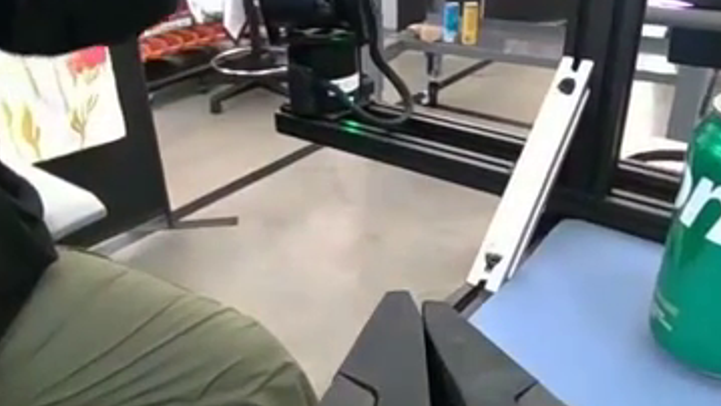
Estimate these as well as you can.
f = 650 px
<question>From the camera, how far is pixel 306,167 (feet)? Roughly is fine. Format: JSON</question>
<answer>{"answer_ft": 8}</answer>
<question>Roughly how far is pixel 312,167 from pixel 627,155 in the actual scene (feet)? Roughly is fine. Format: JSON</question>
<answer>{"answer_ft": 7}</answer>
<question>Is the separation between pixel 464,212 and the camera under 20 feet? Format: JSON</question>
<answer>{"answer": true}</answer>
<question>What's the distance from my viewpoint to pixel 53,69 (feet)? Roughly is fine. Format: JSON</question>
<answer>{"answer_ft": 5}</answer>
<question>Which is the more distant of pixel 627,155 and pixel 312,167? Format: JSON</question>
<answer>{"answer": "pixel 312,167"}</answer>
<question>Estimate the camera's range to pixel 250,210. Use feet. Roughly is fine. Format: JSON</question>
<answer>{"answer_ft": 7}</answer>
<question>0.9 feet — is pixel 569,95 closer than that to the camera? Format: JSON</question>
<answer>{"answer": false}</answer>
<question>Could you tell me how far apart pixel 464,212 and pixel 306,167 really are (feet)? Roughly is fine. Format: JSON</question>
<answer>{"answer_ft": 2}</answer>
